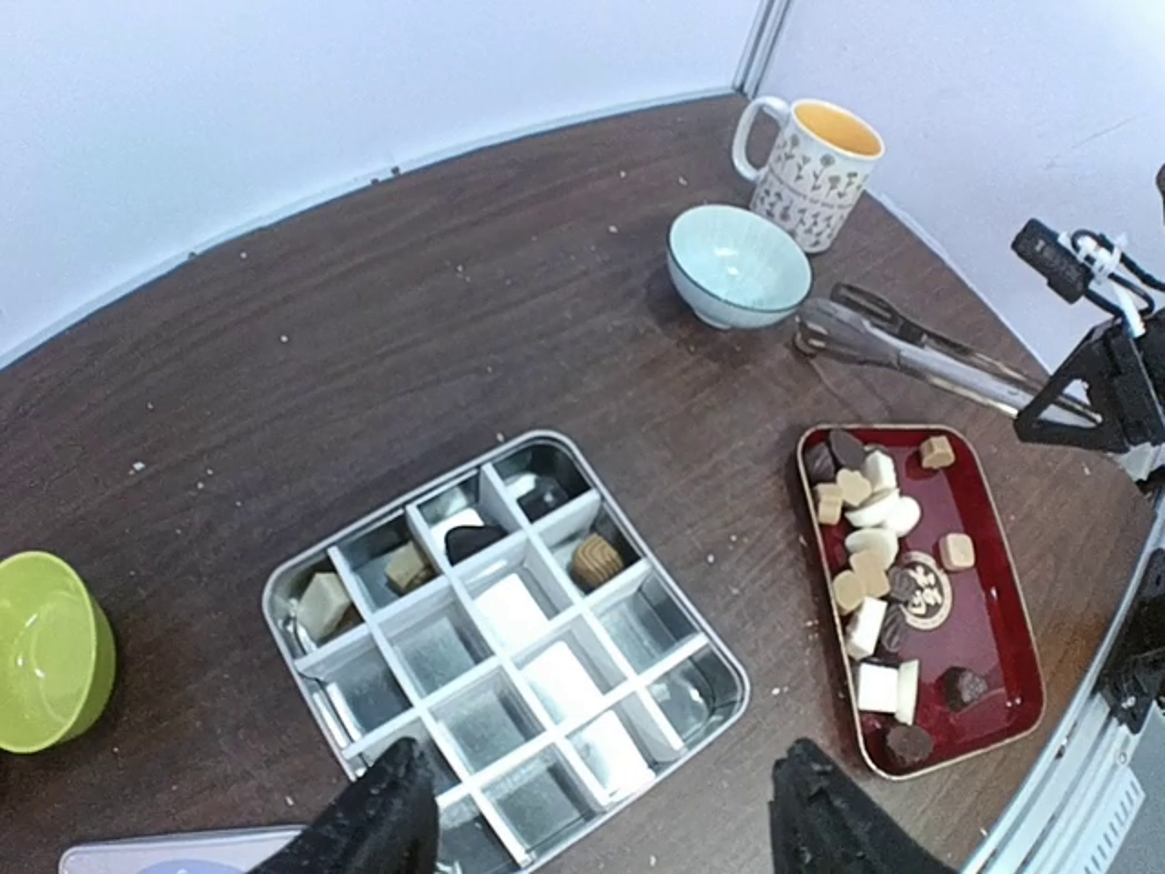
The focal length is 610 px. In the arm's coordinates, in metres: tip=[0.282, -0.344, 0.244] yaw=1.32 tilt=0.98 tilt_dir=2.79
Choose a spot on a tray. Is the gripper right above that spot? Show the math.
Tray: at (548, 745)
Going straight down, the gripper lands at: (537, 783)
Gap right in the picture ≈ 0.003 m
Gap up in the picture ≈ 0.018 m
Picture right, in the arm's axes = (cos(yaw), sin(yaw)) = (cos(1.32), sin(1.32)) = (0.248, 0.969)
Picture up, in the arm's axes = (-sin(yaw), cos(yaw)) = (-0.969, 0.248)
Move = gap right × picture right + gap up × picture up = 0.003 × (0.248, 0.969) + 0.018 × (-0.969, 0.248) = (-0.017, 0.007) m
Goal = tip + move = (0.282, -0.344) + (-0.017, 0.007) = (0.265, -0.337) m
Length of the move = √((-0.017)² + 0.007²) = 0.018 m
Lined up (within 0.02 m)? 0.018 < 0.02, so yes
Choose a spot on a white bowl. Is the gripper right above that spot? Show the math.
White bowl: at (738, 268)
Going straight down, the gripper lands at: (537, 783)
Gap right in the picture ≈ 0.139 m
Gap up in the picture ≈ 0.366 m
Picture right, in the arm's axes = (cos(yaw), sin(yaw)) = (cos(1.32), sin(1.32)) = (0.248, 0.969)
Picture up, in the arm's axes = (-sin(yaw), cos(yaw)) = (-0.969, 0.248)
Move = gap right × picture right + gap up × picture up = 0.139 × (0.248, 0.969) + 0.366 × (-0.969, 0.248) = (-0.320, 0.225) m
Goal = tip + move = (0.282, -0.344) + (-0.320, 0.225) = (-0.038, -0.119) m
Length of the move = √((-0.320)² + 0.225²) = 0.391 m
Lined up (within 0.02 m)? 0.391 ≥ 0.02, so no
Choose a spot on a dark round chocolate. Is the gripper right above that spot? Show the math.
Dark round chocolate: at (847, 447)
Going straight down, the gripper lands at: (537, 783)
Gap right in the picture ≈ 0.201 m
Gap up in the picture ≈ 0.210 m
Picture right, in the arm's axes = (cos(yaw), sin(yaw)) = (cos(1.32), sin(1.32)) = (0.248, 0.969)
Picture up, in the arm's axes = (-sin(yaw), cos(yaw)) = (-0.969, 0.248)
Move = gap right × picture right + gap up × picture up = 0.201 × (0.248, 0.969) + 0.210 × (-0.969, 0.248) = (-0.154, 0.247) m
Goal = tip + move = (0.282, -0.344) + (-0.154, 0.247) = (0.128, -0.097) m
Length of the move = √((-0.154)² + 0.247²) = 0.291 m
Lined up (within 0.02 m)? 0.291 ≥ 0.02, so no
